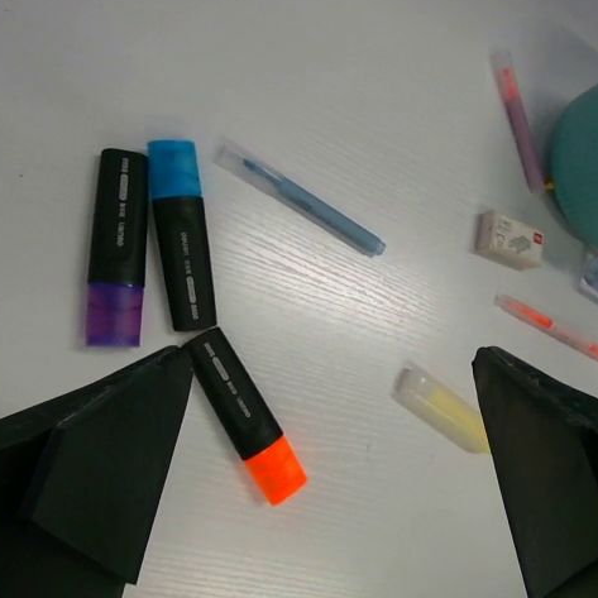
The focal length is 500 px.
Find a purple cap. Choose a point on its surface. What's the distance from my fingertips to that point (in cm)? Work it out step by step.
Where the fingertips would meet: at (330, 355), depth ≈ 14.9 cm
Purple cap: at (114, 304), depth ≈ 24.8 cm
Ahead = object depth - fingertip depth = 24.8 - 14.9 = 9.9 cm
Right of the fingertips ≈ -11.3 cm
Down from the fingertips ≈ -1.5 cm
Straight-line distance = √(ahead² + right² + down²) = √(9.9² + (-11.3)² + (-1.5)²) = 15.1 cm
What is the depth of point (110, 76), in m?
0.269
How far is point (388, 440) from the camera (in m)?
0.327
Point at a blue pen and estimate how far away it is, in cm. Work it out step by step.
Pixel: (305, 202)
Edge pixels: (241, 160), (382, 252)
Size in pixels = √((382 - 241)² + (252 - 160)²) = 168 px
Actual size ≈ 10.6 cm
Depth = focal length × actual size / size in pixels = 500 × 10.6 / 168 = 31.5 cm
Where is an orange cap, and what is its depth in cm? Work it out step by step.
Pixel: (274, 468)
Edge pixels: (264, 449), (293, 494)
Size in pixels = √((293 - 264)² + (494 - 449)²) = 54 px
Actual size ≈ 3.2 cm
Depth = focal length × actual size / size in pixels = 500 × 3.2 / 54 = 29.6 cm
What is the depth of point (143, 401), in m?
0.119
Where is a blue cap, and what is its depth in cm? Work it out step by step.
Pixel: (173, 158)
Edge pixels: (172, 140), (176, 196)
Size in pixels = √((176 - 172)² + (196 - 140)²) = 56 px
Actual size ≈ 3.1 cm
Depth = focal length × actual size / size in pixels = 500 × 3.1 / 56 = 27.7 cm
